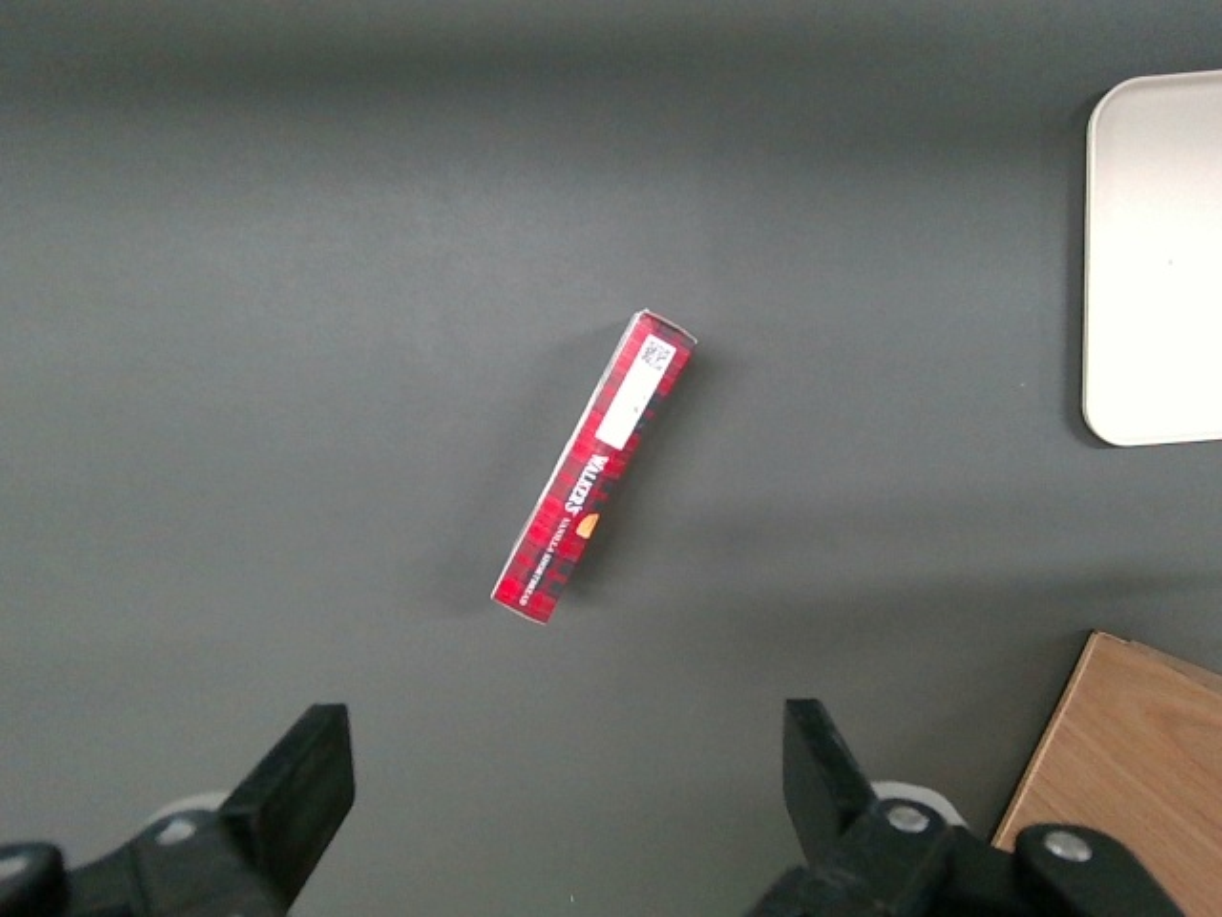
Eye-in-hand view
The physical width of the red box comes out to 1.6 inches.
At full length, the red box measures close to 8.5 inches.
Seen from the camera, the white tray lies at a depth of 21.3 inches.
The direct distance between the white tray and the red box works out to 17.4 inches.
